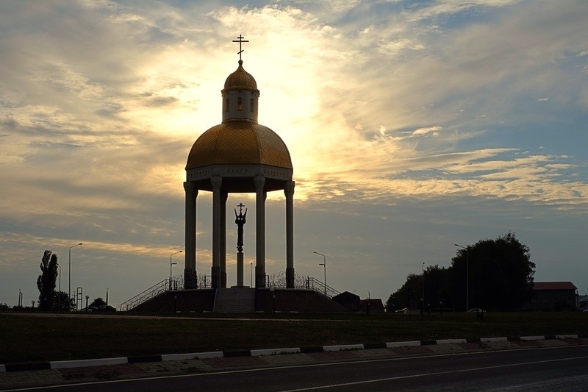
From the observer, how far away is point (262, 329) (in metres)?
34.0

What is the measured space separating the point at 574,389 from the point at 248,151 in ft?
179

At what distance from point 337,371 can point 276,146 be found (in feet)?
169

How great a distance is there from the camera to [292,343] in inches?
1159

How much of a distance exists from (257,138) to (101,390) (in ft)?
178

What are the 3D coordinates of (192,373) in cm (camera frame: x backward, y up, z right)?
(-2169, -436, -249)

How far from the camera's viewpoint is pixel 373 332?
115 ft

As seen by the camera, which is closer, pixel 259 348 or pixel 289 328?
pixel 259 348

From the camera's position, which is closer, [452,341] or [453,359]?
[453,359]

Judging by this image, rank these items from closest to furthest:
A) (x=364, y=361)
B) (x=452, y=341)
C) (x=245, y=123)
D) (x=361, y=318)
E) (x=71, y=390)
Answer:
(x=71, y=390) → (x=364, y=361) → (x=452, y=341) → (x=361, y=318) → (x=245, y=123)

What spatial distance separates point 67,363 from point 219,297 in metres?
46.9

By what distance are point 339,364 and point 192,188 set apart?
4996cm

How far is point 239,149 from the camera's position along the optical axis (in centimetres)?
7075

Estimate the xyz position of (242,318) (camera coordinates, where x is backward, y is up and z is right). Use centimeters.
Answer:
(-4622, -643, -272)

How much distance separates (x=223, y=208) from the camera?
75438mm

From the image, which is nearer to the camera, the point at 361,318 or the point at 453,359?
the point at 453,359

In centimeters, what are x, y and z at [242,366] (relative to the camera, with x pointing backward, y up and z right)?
(-2334, -451, -135)

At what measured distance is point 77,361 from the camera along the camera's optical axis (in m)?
21.6

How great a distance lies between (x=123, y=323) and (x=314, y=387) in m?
18.2

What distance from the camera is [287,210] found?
72.9 m

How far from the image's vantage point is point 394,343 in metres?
30.6

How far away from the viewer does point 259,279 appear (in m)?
70.0

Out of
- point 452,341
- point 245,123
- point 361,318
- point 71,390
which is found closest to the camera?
point 71,390
